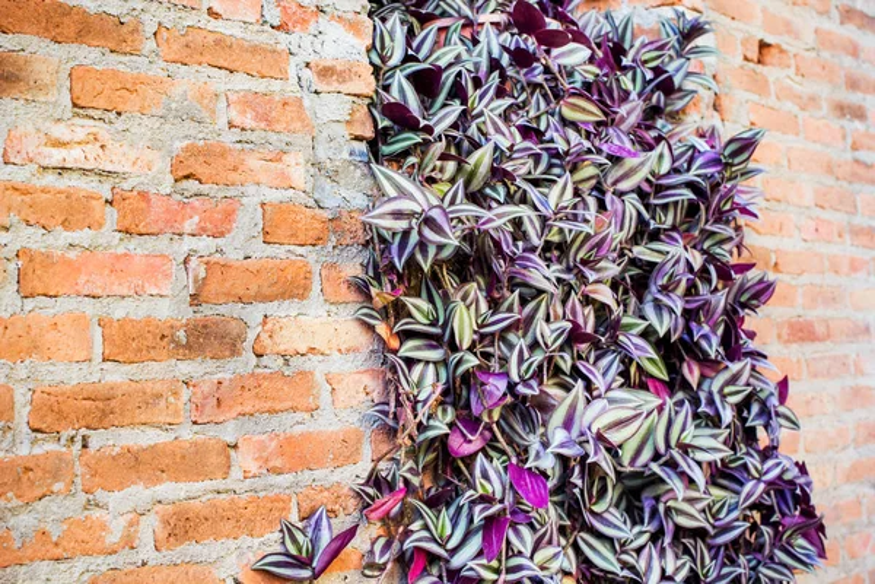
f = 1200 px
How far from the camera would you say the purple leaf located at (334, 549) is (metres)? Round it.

1.45 metres.

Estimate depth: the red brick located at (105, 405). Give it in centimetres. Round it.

136 centimetres.

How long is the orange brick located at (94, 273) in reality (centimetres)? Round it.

18 centimetres.

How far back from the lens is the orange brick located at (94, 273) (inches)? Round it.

54 inches.

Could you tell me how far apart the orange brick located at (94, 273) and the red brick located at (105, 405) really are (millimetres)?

150 millimetres.

